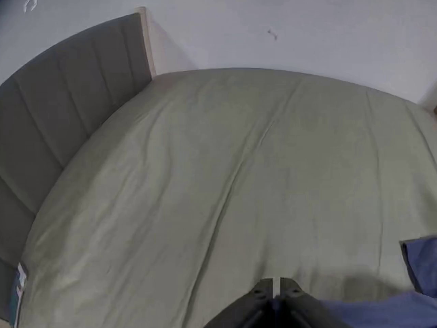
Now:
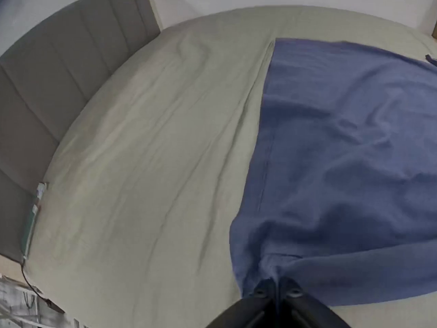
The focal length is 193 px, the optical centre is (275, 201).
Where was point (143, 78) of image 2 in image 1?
[106, 180]
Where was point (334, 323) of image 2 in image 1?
on the gripper
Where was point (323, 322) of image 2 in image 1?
on the gripper
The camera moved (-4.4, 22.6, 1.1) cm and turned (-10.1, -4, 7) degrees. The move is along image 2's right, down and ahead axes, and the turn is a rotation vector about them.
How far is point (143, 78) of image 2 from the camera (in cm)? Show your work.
In image 1: (106, 180)
Lens distortion: too large to triangulate
Depth ≈ 31.9 cm
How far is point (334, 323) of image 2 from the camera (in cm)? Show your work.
In image 1: it moves with the camera, so can't triangulate
Depth ≈ 6.4 cm
